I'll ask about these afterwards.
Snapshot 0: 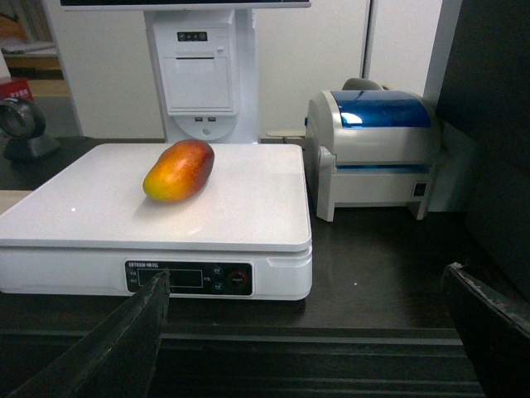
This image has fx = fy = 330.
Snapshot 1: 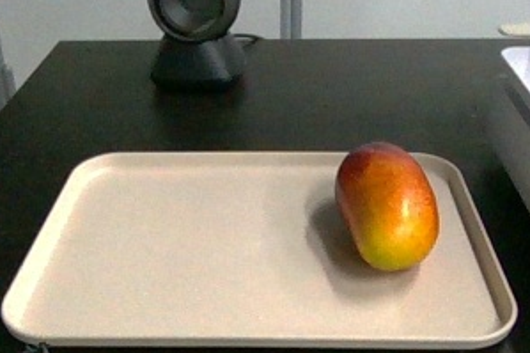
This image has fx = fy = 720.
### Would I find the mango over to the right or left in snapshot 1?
right

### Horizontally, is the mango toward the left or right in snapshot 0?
left

